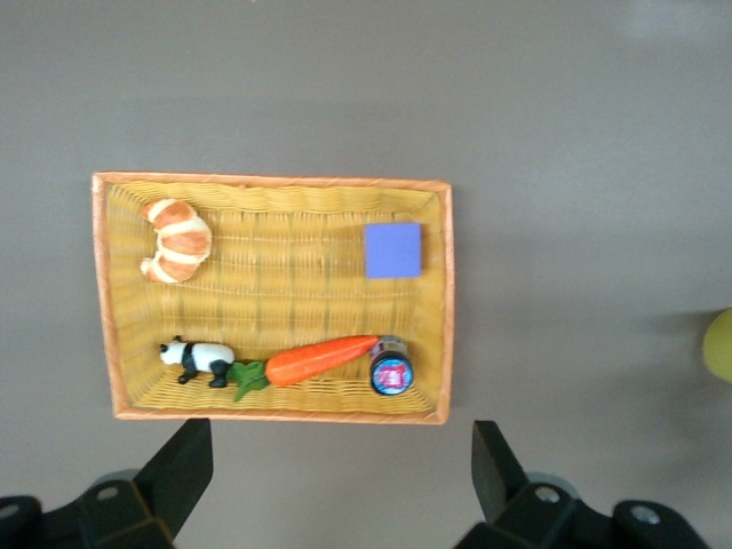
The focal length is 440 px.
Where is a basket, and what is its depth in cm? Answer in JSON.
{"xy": [280, 285], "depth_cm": 55.8}
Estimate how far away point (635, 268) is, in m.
0.572
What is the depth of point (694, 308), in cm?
58.2
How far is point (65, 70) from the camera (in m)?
0.520
